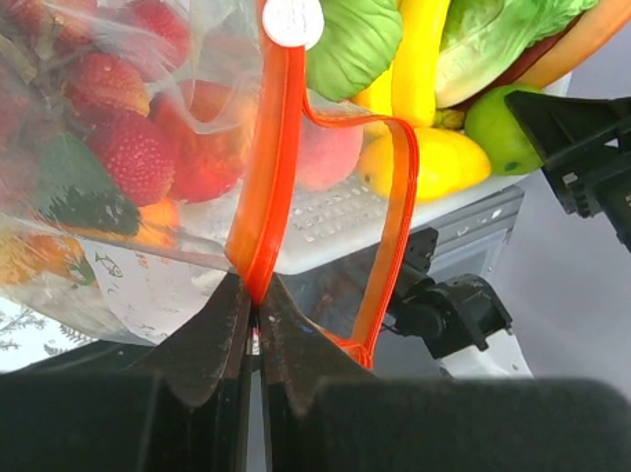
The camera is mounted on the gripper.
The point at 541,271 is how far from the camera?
approximately 829 millimetres
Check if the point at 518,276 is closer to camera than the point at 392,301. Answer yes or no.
no
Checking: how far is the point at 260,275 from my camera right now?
approximately 120 millimetres
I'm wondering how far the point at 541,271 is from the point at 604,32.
approximately 441 millimetres
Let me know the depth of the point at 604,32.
approximately 457 millimetres
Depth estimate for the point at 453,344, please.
approximately 556 millimetres
